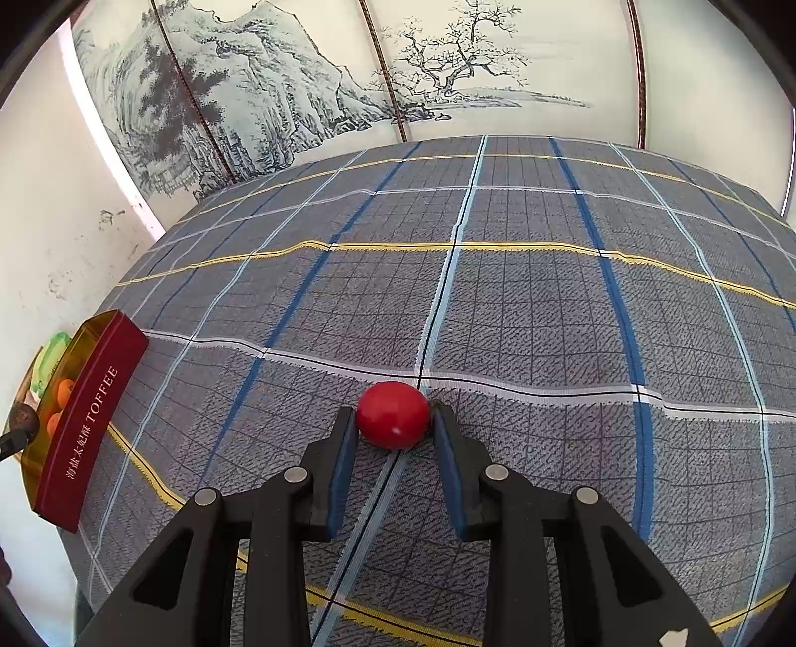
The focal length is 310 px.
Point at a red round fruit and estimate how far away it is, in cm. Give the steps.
Pixel: (393, 412)
Endpoints: (358, 403), (427, 426)
Size in the image = √((427 - 358)² + (426 - 403)²) = 73 px
True size ≈ 2.8 cm
Depth = focal length · true size / size in the image = 310 · 2.8 / 73 = 11.9 cm
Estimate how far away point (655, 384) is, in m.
0.107
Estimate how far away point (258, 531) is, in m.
0.055
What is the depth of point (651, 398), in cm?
10.4
